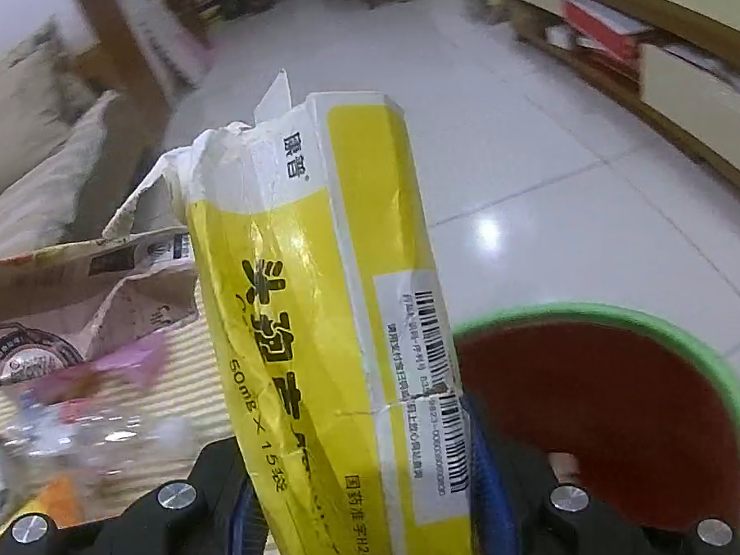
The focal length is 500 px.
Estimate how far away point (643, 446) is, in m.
0.31
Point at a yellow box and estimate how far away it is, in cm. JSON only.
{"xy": [346, 375], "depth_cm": 8.4}
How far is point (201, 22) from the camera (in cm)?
344.3
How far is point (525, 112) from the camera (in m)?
1.38
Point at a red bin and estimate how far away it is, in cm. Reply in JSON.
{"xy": [608, 416], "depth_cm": 32.6}
